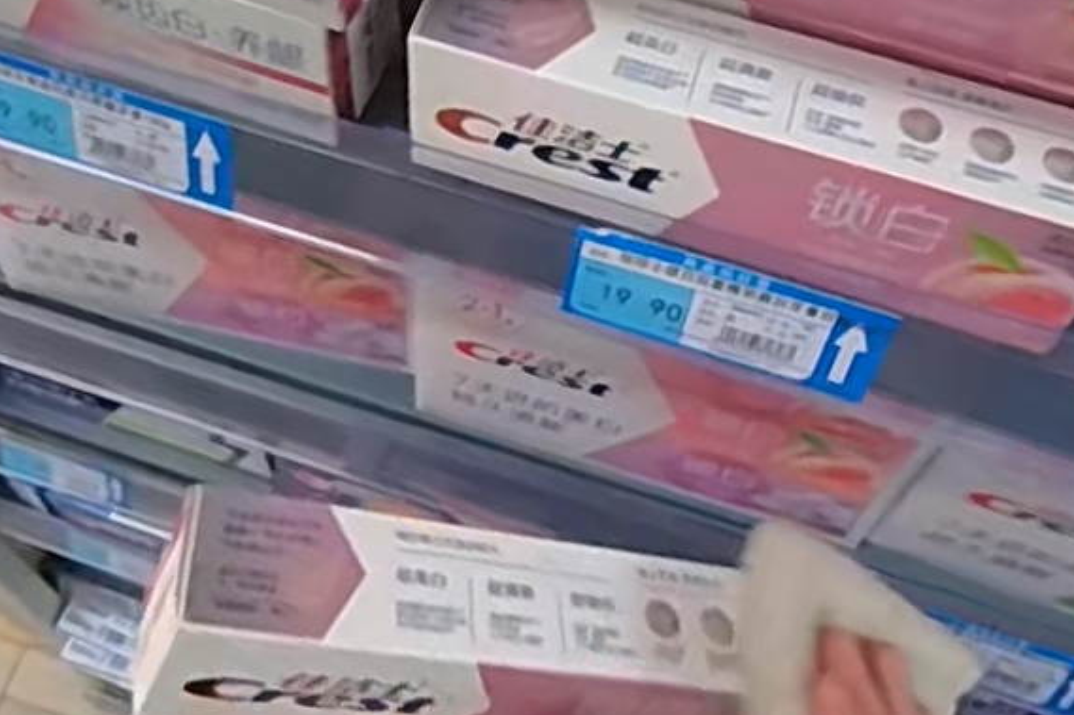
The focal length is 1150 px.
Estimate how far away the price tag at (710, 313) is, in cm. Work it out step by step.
Endpoints: (568, 266), (882, 363)
Real size ≈ 10.3 cm
Size in the image = √((882 - 568)² + (363 - 266)²) = 329 px
Depth = focal length · real size / size in the image = 1150 · 10.3 / 329 = 36.0 cm
